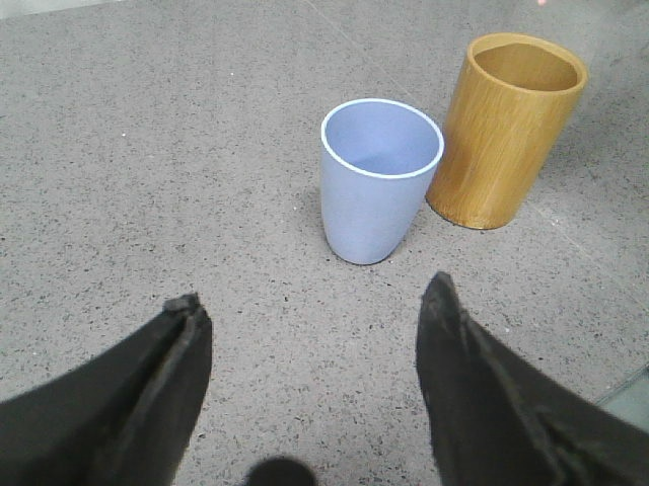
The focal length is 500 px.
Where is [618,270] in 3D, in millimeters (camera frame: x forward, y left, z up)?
(394, -230, -40)

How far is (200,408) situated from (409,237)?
30.9cm

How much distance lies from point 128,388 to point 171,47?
21.88 inches

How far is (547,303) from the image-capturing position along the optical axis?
0.37m

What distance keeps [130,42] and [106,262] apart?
314 mm

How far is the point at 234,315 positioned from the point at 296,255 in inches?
2.65

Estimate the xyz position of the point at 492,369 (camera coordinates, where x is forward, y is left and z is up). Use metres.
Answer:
(0.083, -0.028, -0.025)

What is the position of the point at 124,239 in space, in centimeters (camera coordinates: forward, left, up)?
(37.8, 15.2, -1.4)

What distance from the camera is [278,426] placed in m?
0.29

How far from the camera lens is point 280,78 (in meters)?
0.54

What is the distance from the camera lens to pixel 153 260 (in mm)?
367

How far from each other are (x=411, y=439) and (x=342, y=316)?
0.09 metres

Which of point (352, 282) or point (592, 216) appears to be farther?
point (592, 216)

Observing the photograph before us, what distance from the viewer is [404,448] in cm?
29.1

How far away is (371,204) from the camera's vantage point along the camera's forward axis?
0.31 meters

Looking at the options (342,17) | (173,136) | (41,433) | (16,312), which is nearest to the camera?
(41,433)

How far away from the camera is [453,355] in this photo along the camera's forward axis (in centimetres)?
9.7

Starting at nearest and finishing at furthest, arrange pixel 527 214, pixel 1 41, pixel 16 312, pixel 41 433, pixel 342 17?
1. pixel 41 433
2. pixel 16 312
3. pixel 527 214
4. pixel 1 41
5. pixel 342 17

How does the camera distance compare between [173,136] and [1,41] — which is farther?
[1,41]

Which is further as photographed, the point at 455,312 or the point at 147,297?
the point at 147,297

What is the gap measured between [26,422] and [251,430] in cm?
24.7

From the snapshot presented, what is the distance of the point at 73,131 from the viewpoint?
0.46 metres

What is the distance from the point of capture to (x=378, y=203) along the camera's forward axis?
0.31 metres
